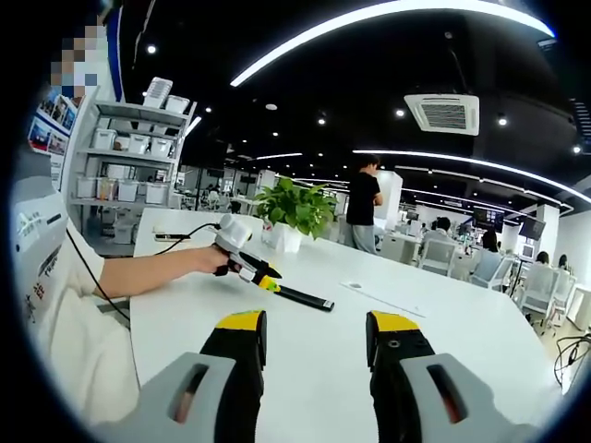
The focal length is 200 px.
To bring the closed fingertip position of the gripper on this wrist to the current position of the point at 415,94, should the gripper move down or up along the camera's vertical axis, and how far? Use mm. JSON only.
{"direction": "up", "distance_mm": 1616}

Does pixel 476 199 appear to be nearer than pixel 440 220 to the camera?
No

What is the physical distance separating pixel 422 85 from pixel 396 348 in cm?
291.6

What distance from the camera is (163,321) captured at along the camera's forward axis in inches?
9.01

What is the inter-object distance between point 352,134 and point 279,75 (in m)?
2.196

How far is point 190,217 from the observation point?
4.078 ft

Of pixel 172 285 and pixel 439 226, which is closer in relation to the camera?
pixel 172 285

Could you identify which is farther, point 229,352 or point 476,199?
point 476,199

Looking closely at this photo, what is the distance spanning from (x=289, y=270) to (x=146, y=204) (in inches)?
86.28

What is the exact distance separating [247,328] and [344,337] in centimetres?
29.9

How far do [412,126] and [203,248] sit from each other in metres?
3.809

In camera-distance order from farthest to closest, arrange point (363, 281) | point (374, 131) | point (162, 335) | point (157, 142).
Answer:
point (374, 131)
point (157, 142)
point (363, 281)
point (162, 335)

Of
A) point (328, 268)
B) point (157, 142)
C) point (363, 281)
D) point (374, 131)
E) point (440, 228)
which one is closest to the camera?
point (363, 281)

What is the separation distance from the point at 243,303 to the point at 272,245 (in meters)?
0.529

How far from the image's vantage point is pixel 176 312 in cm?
26.8

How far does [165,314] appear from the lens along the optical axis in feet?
0.816

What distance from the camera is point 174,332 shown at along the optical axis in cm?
21.6

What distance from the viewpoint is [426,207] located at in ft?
17.460

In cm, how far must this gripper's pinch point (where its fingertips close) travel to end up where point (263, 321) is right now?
4.8

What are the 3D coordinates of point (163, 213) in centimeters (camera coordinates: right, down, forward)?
(-110.9, -9.6, 115.4)

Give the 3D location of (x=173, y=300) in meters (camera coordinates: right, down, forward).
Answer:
(-0.278, 0.149, 0.298)

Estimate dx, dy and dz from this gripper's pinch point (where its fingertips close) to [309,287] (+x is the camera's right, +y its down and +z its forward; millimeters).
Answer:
(-16, 119, 409)

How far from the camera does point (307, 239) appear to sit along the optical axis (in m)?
1.319

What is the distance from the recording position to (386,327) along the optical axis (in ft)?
0.268

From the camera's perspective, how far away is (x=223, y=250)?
0.407 m

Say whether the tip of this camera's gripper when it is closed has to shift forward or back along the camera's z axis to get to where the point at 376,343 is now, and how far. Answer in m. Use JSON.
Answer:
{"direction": "back", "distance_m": 0.051}

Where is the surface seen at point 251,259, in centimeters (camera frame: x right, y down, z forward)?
(-13.9, 7.8, 43.3)
